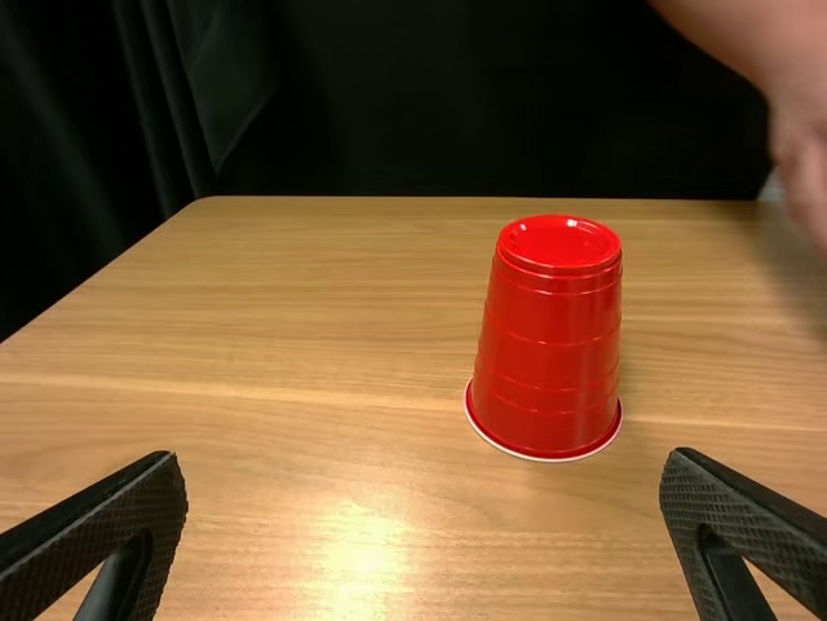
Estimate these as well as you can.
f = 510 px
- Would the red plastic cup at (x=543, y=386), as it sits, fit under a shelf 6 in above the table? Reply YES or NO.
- YES
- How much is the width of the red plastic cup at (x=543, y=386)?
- 2.8 in
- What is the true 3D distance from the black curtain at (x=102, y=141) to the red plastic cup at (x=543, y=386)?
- 25.4 in
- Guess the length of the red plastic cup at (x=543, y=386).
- 5.2 in
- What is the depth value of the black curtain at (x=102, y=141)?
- 24.9 in
